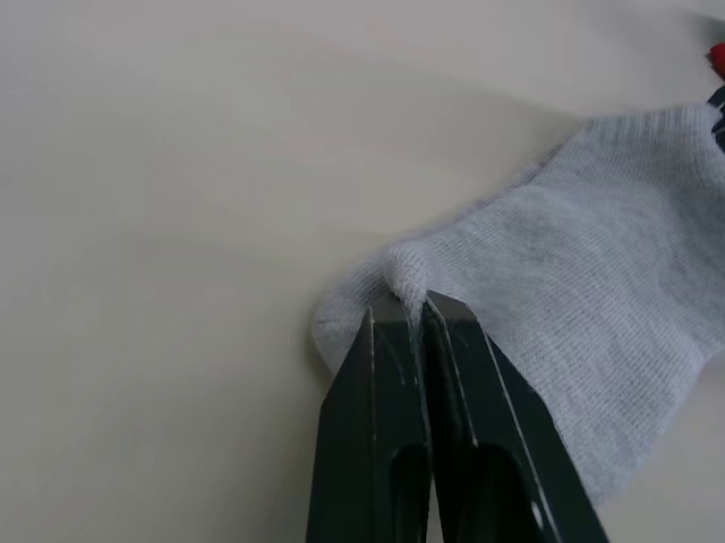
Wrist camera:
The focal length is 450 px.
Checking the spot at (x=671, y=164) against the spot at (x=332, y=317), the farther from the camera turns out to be the spot at (x=671, y=164).
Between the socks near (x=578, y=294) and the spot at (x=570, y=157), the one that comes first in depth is the socks near (x=578, y=294).
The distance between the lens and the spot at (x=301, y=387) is 106mm.
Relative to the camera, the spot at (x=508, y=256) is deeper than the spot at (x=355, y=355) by 50mm.
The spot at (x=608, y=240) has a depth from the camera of 124mm.
